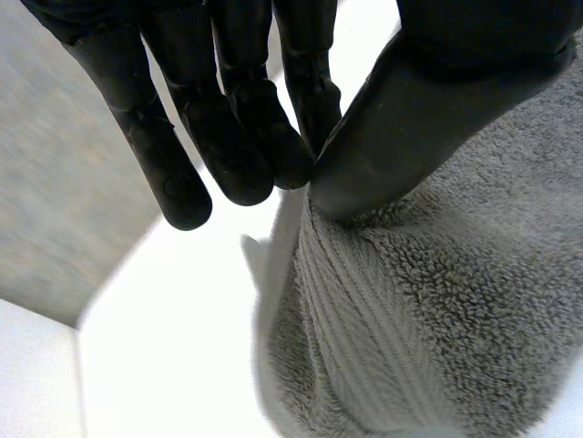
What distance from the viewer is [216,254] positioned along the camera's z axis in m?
0.47

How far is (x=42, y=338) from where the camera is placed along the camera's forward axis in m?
0.52

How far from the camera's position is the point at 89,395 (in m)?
0.46

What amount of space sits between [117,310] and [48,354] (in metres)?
0.10

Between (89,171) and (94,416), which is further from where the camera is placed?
(89,171)

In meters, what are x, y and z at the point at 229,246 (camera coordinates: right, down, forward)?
(-0.082, 0.032, 0.466)

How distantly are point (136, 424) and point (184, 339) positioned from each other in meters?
0.10

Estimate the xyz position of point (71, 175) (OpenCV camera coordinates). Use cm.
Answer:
(-34.4, -7.2, 55.2)

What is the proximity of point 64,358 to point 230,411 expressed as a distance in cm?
33.6

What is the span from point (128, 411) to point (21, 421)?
106 mm

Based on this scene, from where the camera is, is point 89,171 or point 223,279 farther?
point 89,171

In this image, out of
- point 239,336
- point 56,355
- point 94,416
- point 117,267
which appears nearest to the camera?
point 239,336

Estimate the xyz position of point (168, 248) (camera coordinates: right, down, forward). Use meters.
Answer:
(-0.196, 0.042, 0.562)

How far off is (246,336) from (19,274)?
0.43 m

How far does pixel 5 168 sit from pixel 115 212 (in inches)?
6.19

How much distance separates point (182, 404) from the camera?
1.171 feet

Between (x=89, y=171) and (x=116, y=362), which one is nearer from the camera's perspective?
(x=116, y=362)

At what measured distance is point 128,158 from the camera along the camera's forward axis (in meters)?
0.59

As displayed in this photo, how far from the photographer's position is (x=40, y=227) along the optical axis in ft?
1.80

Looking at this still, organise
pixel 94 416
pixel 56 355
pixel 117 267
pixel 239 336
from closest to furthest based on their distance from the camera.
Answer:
pixel 239 336
pixel 94 416
pixel 56 355
pixel 117 267

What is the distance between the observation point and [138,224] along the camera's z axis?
0.63 m

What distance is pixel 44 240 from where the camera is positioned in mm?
555

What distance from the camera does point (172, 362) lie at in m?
0.40
